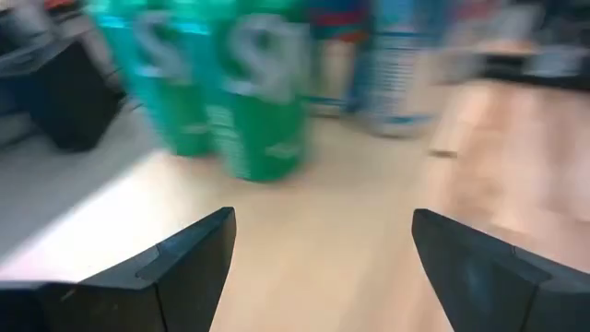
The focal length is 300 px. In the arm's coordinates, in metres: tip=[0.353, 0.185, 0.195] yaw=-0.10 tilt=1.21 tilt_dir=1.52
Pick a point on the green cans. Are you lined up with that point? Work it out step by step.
Green cans: at (263, 101)
Spot straight below the gripper: (332, 291)
Error right in the image: about -0.029 m
Error up in the image: about 0.081 m
Image right, in the arm's axes = (cos(yaw), sin(yaw)) = (cos(-0.10), sin(-0.10)) = (0.995, -0.100)
Image up, in the arm's axes = (-sin(yaw), cos(yaw)) = (0.100, 0.995)
Move = error right * image right + error up * image up = -0.029 * (0.995, -0.100) + 0.081 * (0.100, 0.995) = (-0.021, 0.083) m
Target = tip + move = (0.353, 0.185) + (-0.021, 0.083) = (0.332, 0.268) m
Distance to move = sqrt((-0.021)^2 + 0.083^2) = 0.086 m
Lined up (within 0.02 m)? 0.086 >= 0.02, so no
